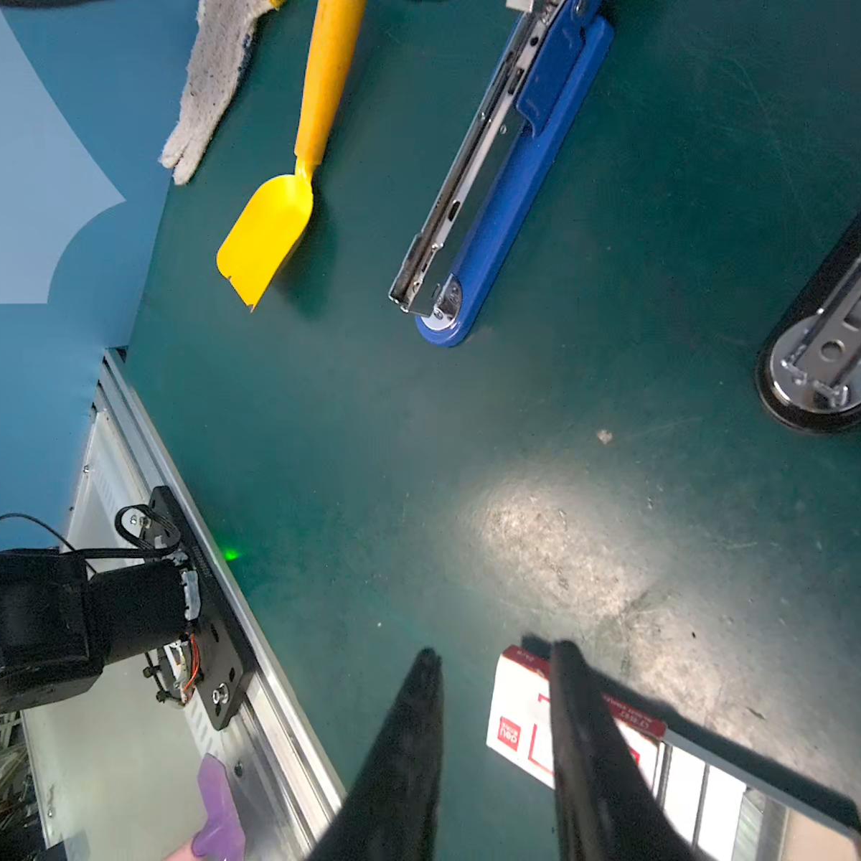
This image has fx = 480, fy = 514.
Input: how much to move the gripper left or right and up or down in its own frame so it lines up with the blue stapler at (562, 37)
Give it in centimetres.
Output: Right 3.3 centimetres, up 12.0 centimetres.
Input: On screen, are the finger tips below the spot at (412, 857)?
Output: No.
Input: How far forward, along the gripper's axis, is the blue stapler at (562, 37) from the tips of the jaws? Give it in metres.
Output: 0.175 metres.
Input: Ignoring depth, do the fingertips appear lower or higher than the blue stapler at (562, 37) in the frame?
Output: Lower.
